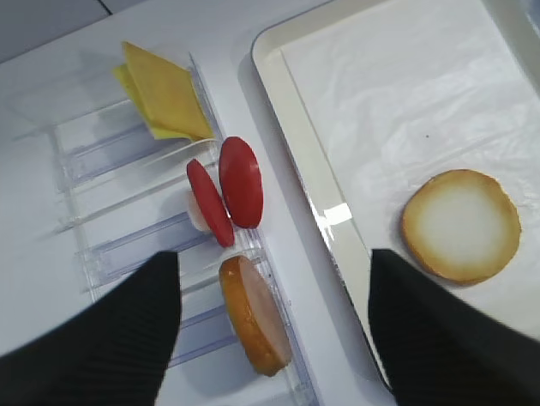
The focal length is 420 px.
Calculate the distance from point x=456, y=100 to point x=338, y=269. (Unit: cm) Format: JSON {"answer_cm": 19.6}
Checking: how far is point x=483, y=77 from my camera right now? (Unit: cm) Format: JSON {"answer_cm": 39.9}
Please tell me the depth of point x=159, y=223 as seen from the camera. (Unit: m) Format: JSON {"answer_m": 0.426}
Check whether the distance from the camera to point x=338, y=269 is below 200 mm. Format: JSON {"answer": false}
